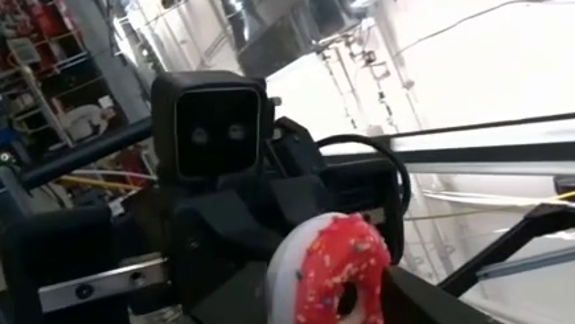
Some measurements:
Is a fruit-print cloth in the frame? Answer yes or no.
No.
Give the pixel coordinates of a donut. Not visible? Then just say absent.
335,303
